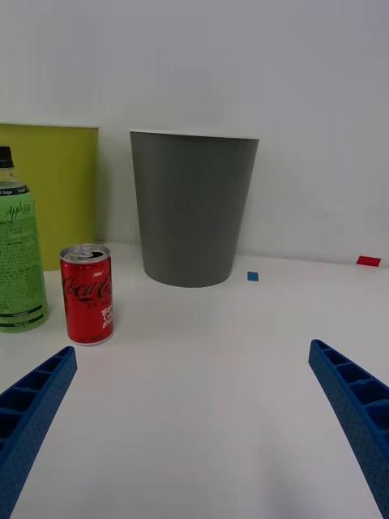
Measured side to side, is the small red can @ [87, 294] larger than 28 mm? Yes
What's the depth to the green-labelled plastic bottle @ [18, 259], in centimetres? 34.2 cm
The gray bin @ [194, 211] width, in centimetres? 17.0 cm
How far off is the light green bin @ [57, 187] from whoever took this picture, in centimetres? 48.8 cm
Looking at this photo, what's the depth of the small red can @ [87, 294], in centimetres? 33.2 cm
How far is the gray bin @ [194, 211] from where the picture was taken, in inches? 18.0 in
